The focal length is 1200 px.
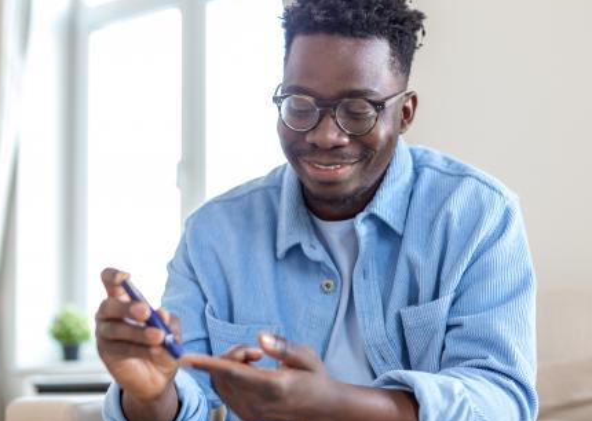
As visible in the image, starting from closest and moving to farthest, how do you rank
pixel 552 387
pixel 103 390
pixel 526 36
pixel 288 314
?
pixel 288 314, pixel 552 387, pixel 526 36, pixel 103 390

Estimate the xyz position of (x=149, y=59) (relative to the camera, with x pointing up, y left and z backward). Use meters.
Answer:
(0.56, 0.55, -4.47)

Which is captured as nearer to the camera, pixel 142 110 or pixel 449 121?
pixel 449 121

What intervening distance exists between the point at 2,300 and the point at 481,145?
2092 millimetres

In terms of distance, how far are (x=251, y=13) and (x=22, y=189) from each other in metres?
1.07

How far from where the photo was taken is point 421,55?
327 centimetres

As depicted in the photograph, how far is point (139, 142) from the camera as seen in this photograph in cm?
449

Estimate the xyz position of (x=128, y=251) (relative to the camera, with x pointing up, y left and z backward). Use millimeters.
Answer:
(-153, 628, -4480)

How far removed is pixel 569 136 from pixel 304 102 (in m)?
1.33

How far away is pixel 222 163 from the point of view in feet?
13.8

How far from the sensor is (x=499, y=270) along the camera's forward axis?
172 centimetres

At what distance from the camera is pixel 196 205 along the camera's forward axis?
13.8 feet

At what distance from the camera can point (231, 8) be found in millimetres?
4211

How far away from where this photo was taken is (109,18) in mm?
4569

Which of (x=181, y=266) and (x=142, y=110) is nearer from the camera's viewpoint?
(x=181, y=266)

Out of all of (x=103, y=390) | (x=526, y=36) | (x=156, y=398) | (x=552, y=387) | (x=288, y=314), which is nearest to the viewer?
(x=156, y=398)

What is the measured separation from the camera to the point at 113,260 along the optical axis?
4.51 meters

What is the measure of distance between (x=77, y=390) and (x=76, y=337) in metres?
0.40

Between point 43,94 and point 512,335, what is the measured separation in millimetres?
3198

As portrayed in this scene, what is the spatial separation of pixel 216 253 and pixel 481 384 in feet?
1.79

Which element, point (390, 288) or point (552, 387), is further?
point (552, 387)

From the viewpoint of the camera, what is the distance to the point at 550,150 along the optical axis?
118 inches

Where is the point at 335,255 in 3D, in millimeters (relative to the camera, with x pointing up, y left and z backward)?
(-71, -62, -1905)
